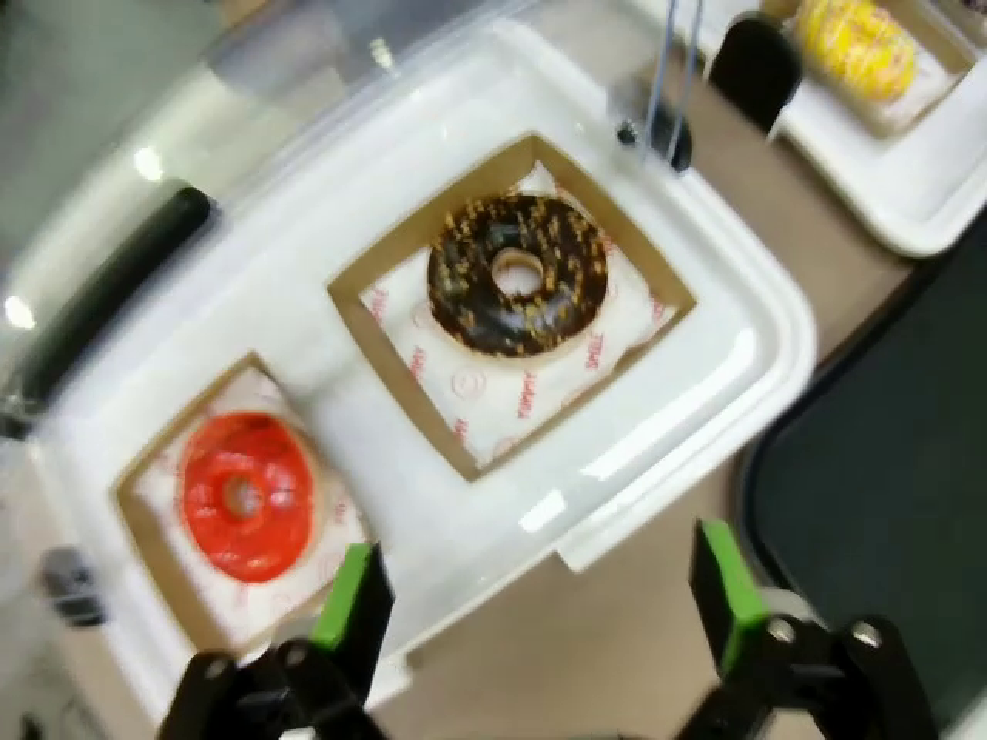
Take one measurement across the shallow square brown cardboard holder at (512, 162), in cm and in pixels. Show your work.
Physical size ≈ 15.3 cm
Edges: (392, 393), (621, 210)
Size in the image = √((621 - 392)² + (393 - 210)²) = 293 px
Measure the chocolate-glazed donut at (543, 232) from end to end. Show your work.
Physical size ≈ 8.9 cm
Edges: (427, 275), (606, 275)
Size in the image = 606 - 427 = 179 px
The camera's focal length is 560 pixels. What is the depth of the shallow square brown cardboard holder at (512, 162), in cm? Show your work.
Depth = focal length · physical size / size in the image = 560 · 15.3 / 293 = 29.2 cm
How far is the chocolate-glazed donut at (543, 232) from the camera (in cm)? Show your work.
Depth = focal length · physical size / size in the image = 560 · 8.9 / 179 = 27.8 cm
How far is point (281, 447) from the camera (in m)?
0.272
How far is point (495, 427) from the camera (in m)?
0.292
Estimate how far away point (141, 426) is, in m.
0.326
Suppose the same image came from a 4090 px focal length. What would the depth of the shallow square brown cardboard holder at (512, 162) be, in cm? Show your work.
Depth = focal length · physical size / size in the image = 4090 · 15.3 / 293 = 213.6 cm
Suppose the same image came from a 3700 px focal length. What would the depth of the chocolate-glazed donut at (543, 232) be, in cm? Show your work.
Depth = focal length · physical size / size in the image = 3700 · 8.9 / 179 = 184.0 cm
